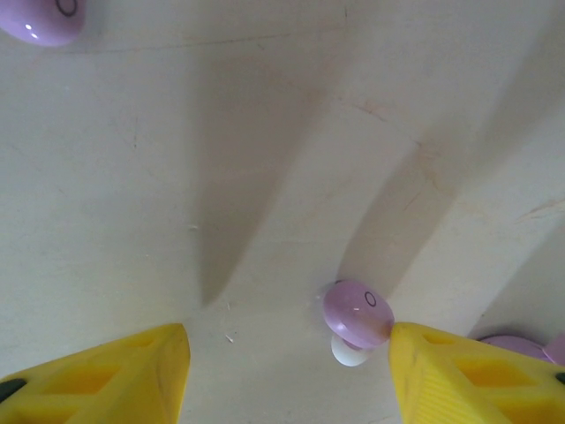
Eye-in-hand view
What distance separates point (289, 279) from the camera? 9.7 centimeters
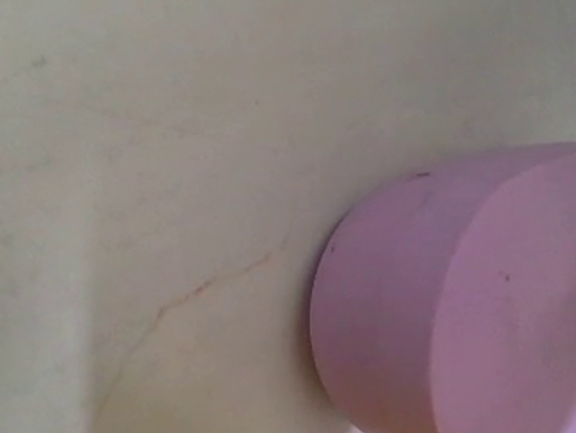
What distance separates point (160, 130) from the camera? 7.6 centimeters
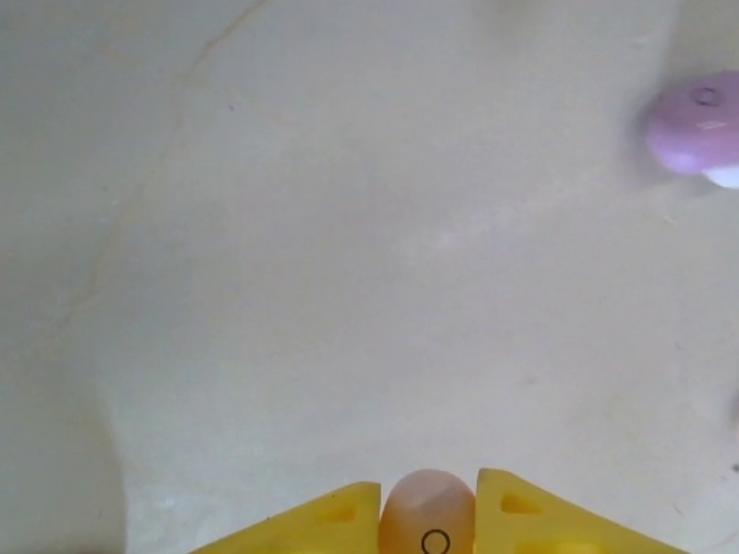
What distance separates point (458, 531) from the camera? 8.6 centimeters
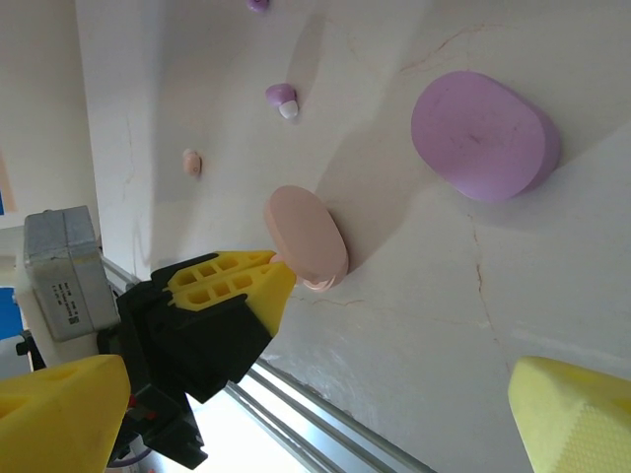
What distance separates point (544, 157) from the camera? 13.4 centimeters
